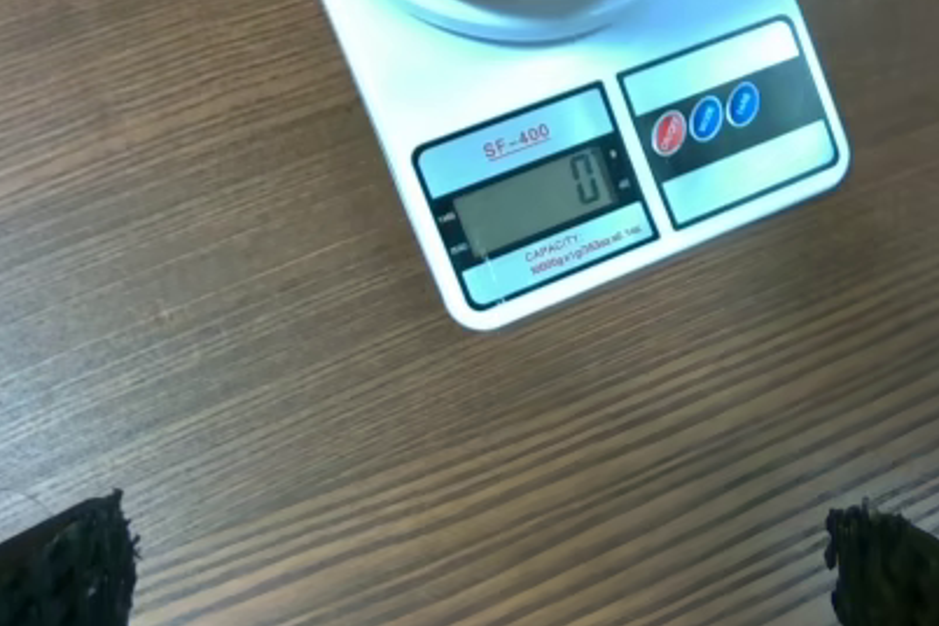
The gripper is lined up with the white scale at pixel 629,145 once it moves four centimetres to the right and zero centimetres up.
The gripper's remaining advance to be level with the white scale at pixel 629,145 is seventeen centimetres.
